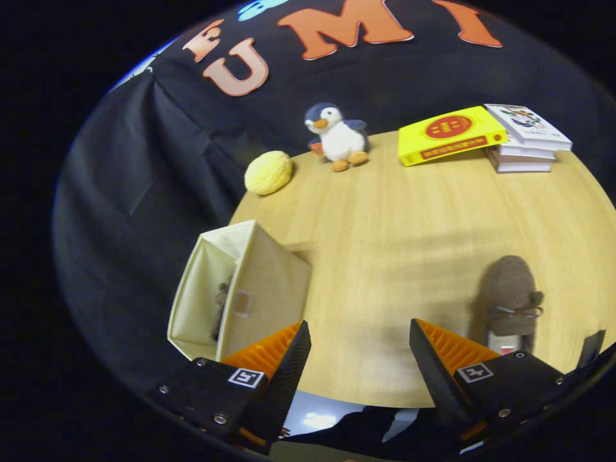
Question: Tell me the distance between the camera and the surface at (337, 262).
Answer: 392 millimetres

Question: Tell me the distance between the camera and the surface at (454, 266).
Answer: 263 millimetres

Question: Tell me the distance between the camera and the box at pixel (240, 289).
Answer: 251 millimetres

